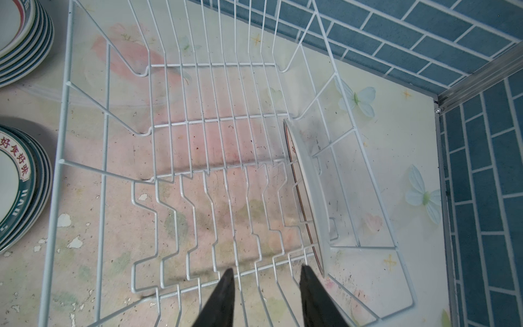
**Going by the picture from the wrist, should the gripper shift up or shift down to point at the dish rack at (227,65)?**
Looks like up.

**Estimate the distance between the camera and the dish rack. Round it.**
About 0.38 meters from the camera.

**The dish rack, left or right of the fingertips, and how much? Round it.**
Should be 0.07 meters to the left.

